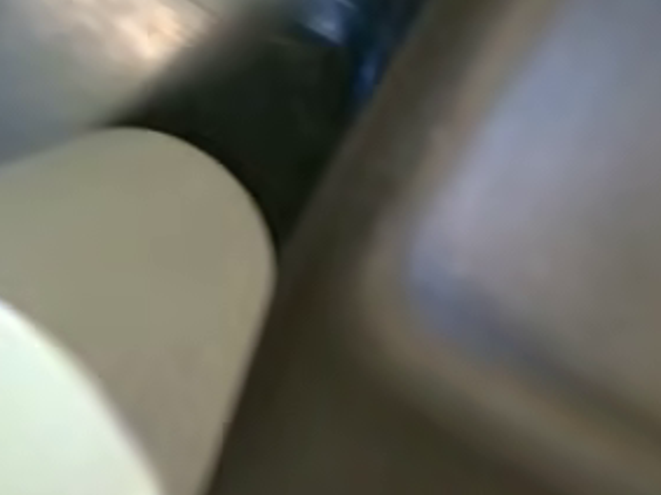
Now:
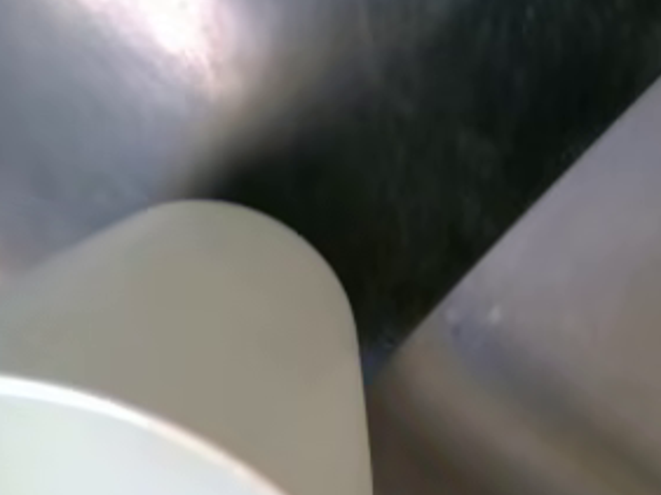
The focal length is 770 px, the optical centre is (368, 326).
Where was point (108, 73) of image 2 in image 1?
out of view
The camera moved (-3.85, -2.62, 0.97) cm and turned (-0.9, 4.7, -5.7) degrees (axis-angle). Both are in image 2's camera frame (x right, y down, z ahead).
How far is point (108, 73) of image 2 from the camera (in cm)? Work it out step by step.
Match in image 1: out of view, so can't triangulate
Depth ≈ 14.9 cm
